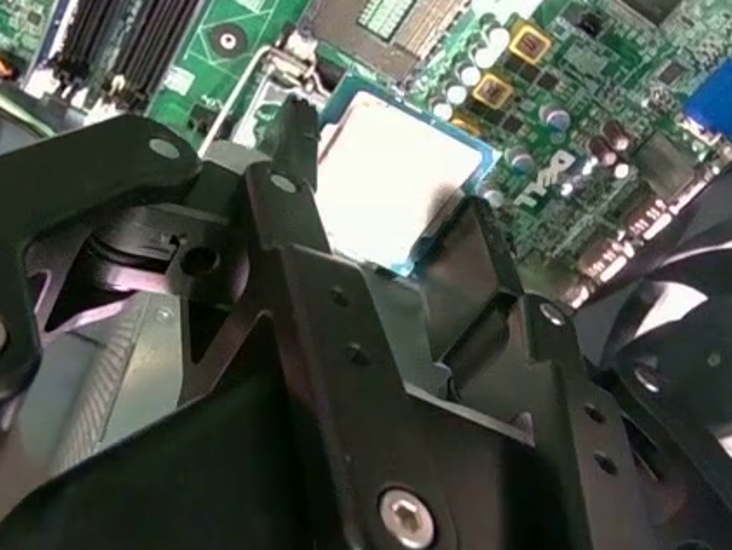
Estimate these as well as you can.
point (309, 157) distance to camera (cm):
12.7
point (533, 222) or point (666, 408) in front:
point (666, 408)
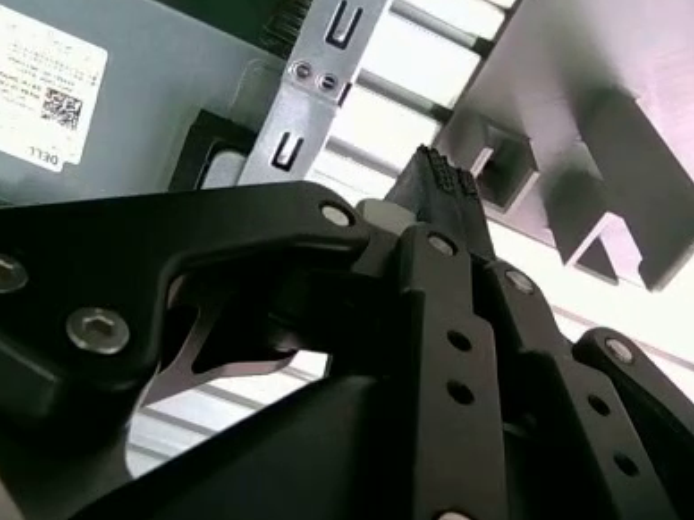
point (376, 329) distance to camera (cm):
11.2
point (133, 199) or point (487, 102) in front:
point (133, 199)
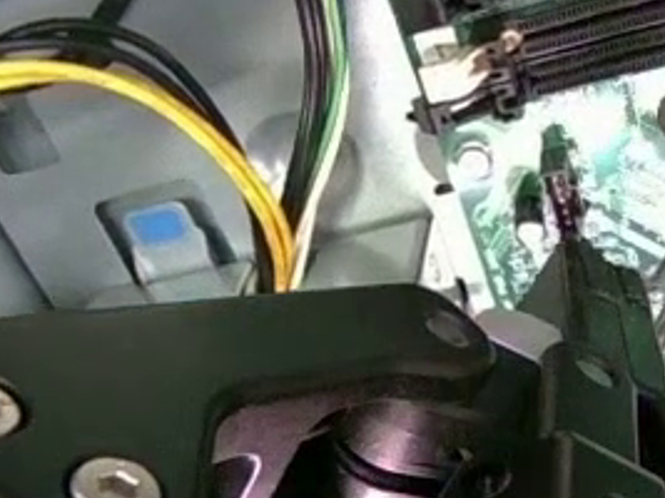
point (43, 53) distance to camera (cm):
15.4
point (232, 190) or point (282, 305) in front:
point (282, 305)
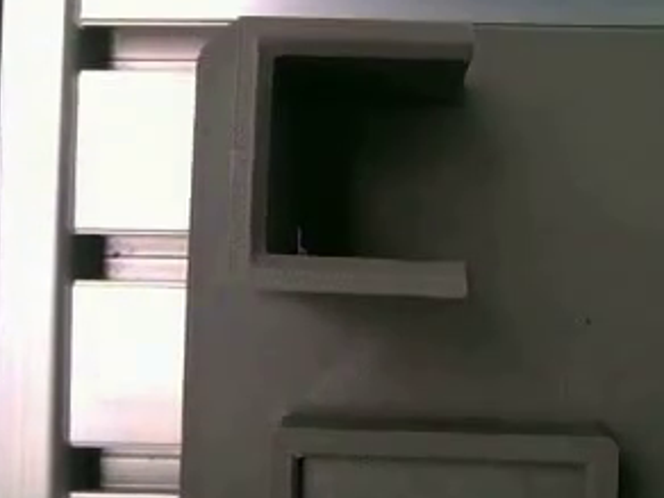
point (130, 342) distance to camera (cm):
17.5
